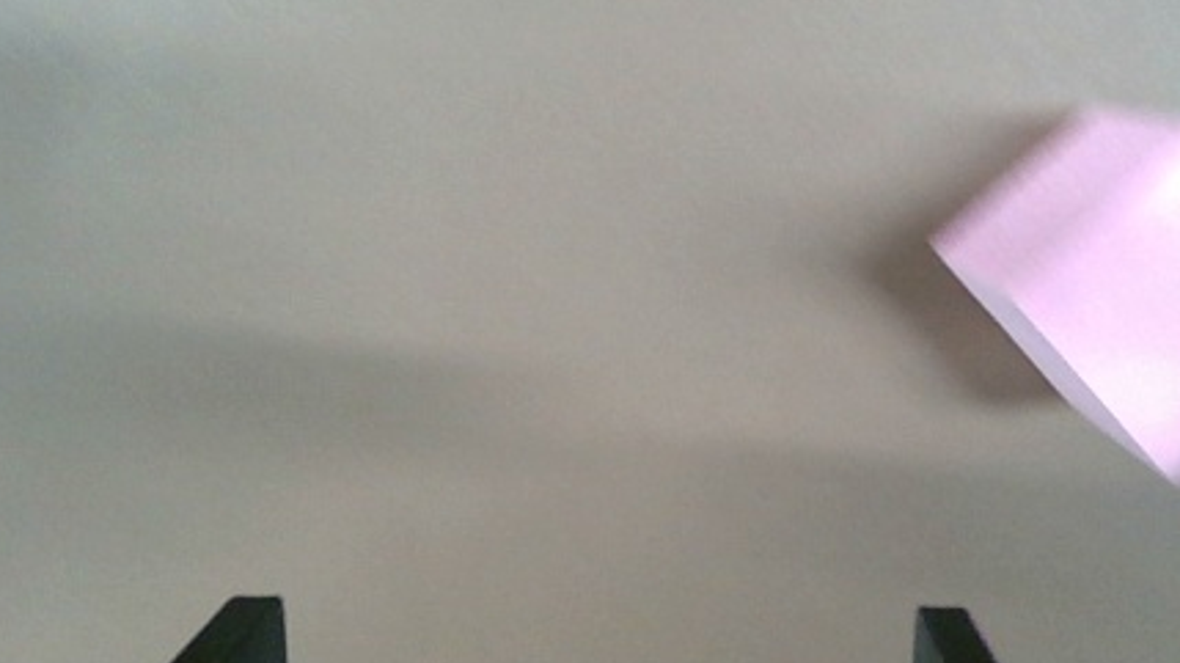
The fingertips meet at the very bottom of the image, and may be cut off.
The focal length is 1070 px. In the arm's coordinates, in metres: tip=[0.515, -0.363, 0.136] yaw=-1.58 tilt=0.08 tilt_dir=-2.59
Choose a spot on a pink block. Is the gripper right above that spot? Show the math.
Pink block: pixel (1129, 251)
Going straight down, the gripper lands at: (610, 395)
Error right in the image ~ 0.121 m
Error up in the image ~ 0.048 m
Image right, in the arm's axes = (cos(yaw), sin(yaw)) = (cos(-1.58), sin(-1.58)) = (-0.009, -1.000)
Image up, in the arm's axes = (-sin(yaw), cos(yaw)) = (1.000, -0.009)
Move = error right * image right + error up * image up = 0.121 * (-0.009, -1.000) + 0.048 * (1.000, -0.009) = (0.047, -0.121) m
Goal = tip + move = (0.515, -0.363) + (0.047, -0.121) = (0.562, -0.484) m
Length of the move = sqrt(0.047**2 + (-0.121)**2) = 0.130 m
Lined up (within 0.02 m)? 0.130 >= 0.02, so no
